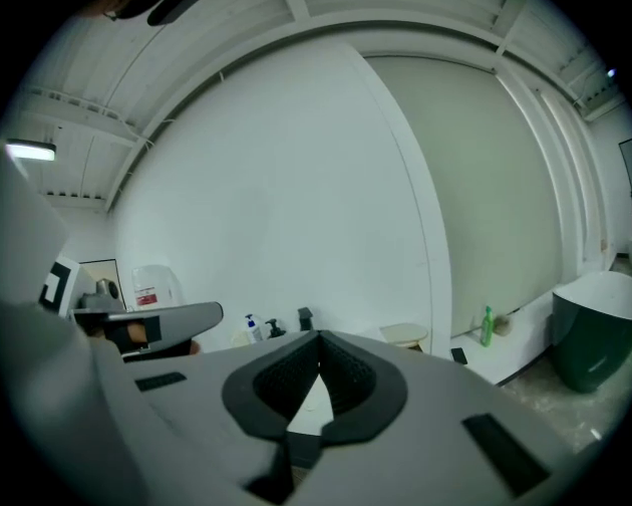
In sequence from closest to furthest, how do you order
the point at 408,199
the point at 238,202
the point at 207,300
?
1. the point at 408,199
2. the point at 238,202
3. the point at 207,300

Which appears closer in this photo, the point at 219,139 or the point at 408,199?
the point at 408,199

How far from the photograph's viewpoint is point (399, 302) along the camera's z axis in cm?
51.5

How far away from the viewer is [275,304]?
631 mm

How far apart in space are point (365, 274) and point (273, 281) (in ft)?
1.243

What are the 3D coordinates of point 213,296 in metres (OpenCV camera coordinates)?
(-0.567, 0.239, 0.723)

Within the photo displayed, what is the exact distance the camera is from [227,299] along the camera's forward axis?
69.7 cm

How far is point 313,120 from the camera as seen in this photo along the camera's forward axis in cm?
54.6

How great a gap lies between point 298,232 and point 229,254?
374mm

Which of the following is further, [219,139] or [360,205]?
[219,139]

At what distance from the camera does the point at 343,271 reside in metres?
0.557

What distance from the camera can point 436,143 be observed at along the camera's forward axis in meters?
0.540

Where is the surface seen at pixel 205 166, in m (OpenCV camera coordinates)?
(-0.656, -0.512, 0.704)

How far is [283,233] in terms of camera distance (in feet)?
1.976

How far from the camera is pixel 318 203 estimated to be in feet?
1.844

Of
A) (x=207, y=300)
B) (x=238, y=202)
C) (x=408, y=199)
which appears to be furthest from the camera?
(x=207, y=300)

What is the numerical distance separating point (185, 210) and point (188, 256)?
0.956ft

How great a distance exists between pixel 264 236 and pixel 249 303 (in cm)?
32.9

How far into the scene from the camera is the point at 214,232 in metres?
0.696

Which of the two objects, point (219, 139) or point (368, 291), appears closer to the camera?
point (368, 291)

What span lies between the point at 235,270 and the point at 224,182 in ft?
1.495

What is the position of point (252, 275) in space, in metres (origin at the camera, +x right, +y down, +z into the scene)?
(-0.288, 0.102, 0.650)

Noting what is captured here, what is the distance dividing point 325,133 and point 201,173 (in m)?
0.745
